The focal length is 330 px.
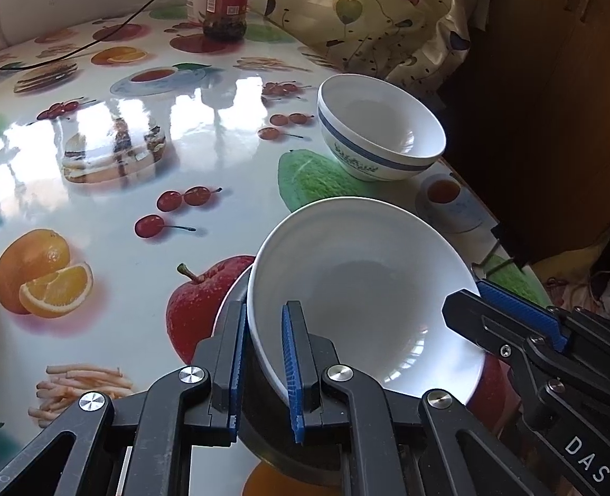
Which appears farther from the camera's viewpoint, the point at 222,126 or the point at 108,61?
the point at 108,61

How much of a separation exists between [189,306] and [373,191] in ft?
0.58

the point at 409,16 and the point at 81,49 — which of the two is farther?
the point at 409,16

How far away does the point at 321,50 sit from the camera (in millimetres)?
541

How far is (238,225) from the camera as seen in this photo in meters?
0.22

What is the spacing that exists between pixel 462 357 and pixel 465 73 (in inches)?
38.19

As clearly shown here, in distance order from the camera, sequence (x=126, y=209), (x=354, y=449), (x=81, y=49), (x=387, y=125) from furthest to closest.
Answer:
(x=81, y=49)
(x=387, y=125)
(x=126, y=209)
(x=354, y=449)

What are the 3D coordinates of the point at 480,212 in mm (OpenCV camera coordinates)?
(180, -33, 294)

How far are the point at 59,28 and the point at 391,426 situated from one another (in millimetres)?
697

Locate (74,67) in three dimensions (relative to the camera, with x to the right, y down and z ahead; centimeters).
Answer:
(-29.0, -23.3, 29.1)

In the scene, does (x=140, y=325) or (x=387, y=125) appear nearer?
(x=140, y=325)

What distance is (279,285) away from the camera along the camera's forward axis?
5.50 inches

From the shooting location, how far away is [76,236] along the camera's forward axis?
0.18m

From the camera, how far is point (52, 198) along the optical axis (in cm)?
18.9

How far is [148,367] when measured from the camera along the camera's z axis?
154 millimetres

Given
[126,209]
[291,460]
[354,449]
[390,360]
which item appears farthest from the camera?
[126,209]

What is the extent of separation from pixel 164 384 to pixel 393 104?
285mm

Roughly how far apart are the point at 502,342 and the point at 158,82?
14.77 inches

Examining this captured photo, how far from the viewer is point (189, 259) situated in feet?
0.64

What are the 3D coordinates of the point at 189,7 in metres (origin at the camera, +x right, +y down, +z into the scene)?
(-0.174, -0.392, 0.396)

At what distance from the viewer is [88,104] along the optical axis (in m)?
0.26

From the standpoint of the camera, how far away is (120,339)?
0.16 m

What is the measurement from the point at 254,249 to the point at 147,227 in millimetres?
75
